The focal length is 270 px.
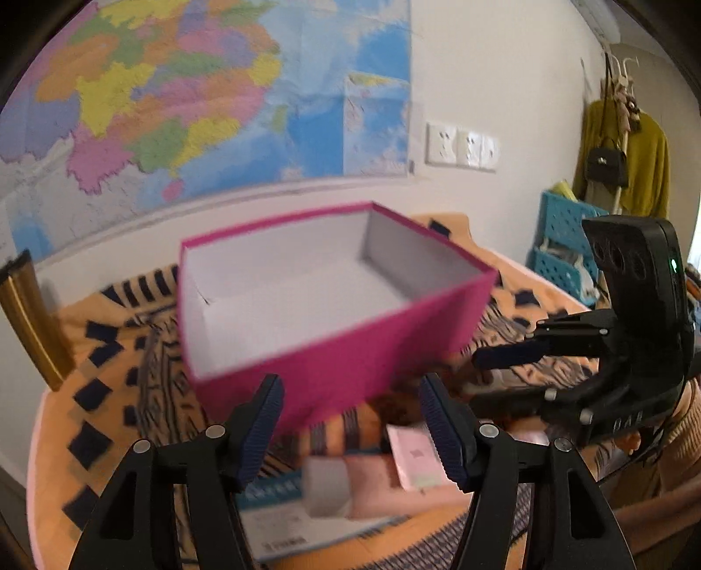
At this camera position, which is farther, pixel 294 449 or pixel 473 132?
pixel 473 132

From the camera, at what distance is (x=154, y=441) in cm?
17.7

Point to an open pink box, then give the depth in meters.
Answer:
(332, 364), 0.184 meters

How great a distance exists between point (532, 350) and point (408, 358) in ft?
0.368

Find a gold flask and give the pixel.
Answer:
[26,319]

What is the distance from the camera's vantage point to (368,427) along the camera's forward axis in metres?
0.226

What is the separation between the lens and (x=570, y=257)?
2.287 ft

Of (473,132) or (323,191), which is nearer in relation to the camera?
(323,191)

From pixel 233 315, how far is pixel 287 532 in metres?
0.274

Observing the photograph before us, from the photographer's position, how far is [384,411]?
23.8 cm

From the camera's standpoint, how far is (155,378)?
0.808ft

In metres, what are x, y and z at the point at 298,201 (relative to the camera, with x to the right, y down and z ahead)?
(-0.086, -0.172, 0.404)

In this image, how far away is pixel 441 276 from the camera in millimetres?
326

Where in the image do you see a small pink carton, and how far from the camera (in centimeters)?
[416, 456], 15.1 centimeters

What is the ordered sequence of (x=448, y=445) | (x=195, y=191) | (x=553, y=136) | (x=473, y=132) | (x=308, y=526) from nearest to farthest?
1. (x=448, y=445)
2. (x=308, y=526)
3. (x=195, y=191)
4. (x=473, y=132)
5. (x=553, y=136)

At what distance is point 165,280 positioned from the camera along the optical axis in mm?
327

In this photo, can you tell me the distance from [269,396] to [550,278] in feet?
3.332

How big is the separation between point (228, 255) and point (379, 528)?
35.0 cm

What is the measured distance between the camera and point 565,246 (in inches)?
27.74

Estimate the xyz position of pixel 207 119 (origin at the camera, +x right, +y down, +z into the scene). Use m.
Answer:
(-0.200, -0.262, 0.267)
